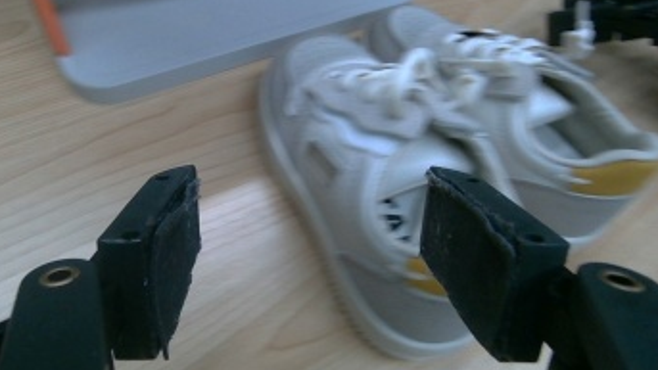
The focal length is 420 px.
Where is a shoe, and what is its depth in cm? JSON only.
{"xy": [599, 167], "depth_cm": 16.0}
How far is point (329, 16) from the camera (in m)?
0.270
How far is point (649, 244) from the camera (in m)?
0.221
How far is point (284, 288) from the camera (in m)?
0.178
